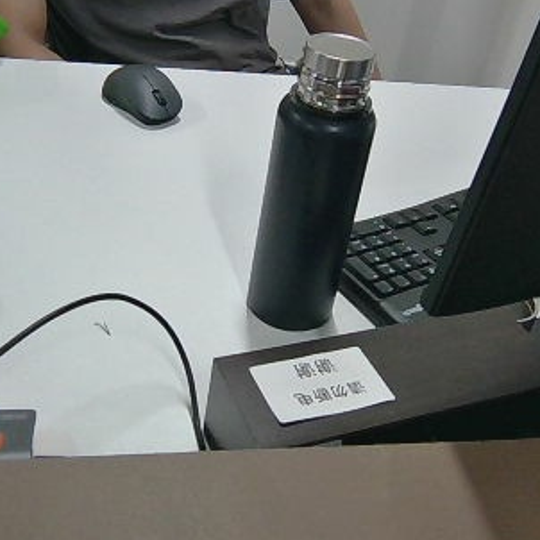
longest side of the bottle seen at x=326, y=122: 22.7 centimeters
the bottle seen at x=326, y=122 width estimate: 6.5 centimeters
